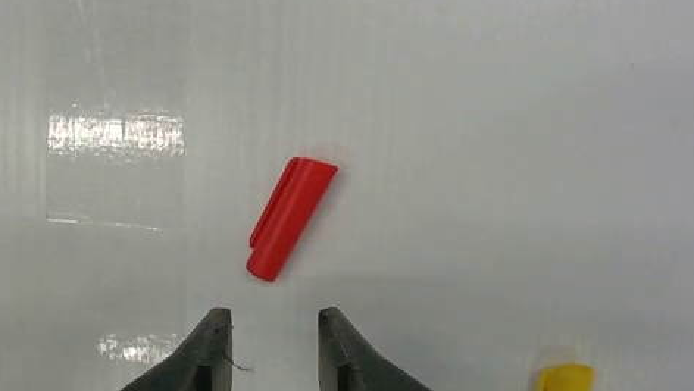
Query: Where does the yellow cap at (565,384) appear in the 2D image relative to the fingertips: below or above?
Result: below
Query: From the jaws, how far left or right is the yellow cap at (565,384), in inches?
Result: right: 3.5in
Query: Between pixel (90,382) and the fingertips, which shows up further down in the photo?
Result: pixel (90,382)
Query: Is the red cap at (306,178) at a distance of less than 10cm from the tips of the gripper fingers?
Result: yes
